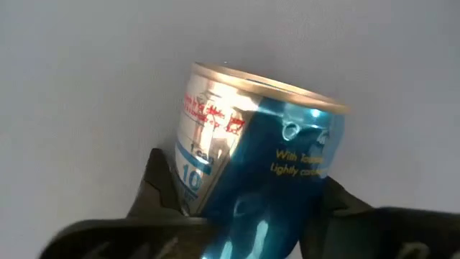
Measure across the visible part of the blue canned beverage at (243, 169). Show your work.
Physical size: about 5.6 cm
Edges: (176, 152), (321, 190)
Apparent size = sqrt((321 - 176)^2 + (190 - 152)^2) = 150 px
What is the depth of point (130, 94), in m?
0.11
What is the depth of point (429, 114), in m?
0.10
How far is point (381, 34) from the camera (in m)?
0.10
